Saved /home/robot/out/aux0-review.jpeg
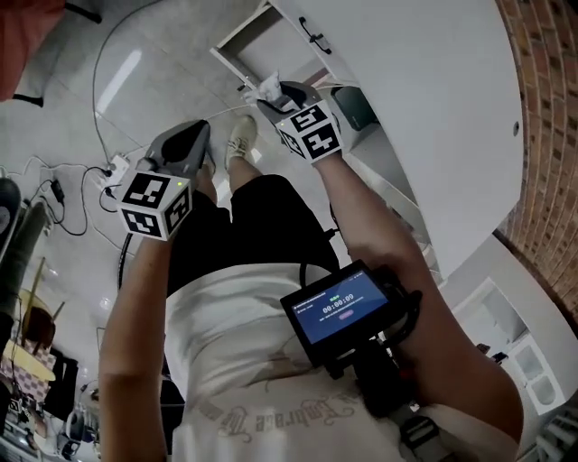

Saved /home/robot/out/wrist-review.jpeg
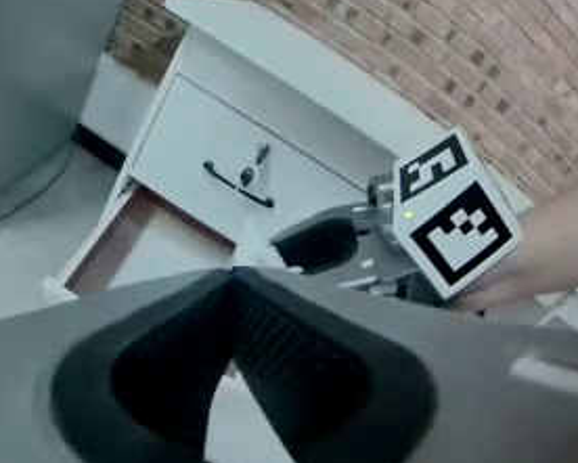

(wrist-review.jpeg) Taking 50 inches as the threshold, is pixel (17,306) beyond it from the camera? No.
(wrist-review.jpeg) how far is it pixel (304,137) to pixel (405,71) 25.7 inches.
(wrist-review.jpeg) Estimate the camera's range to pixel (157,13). 29.0 inches.
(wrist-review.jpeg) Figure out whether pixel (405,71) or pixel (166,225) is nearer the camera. Pixel (166,225).
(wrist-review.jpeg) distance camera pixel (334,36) 30.9 inches.
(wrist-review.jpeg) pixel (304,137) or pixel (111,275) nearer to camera Pixel (304,137).
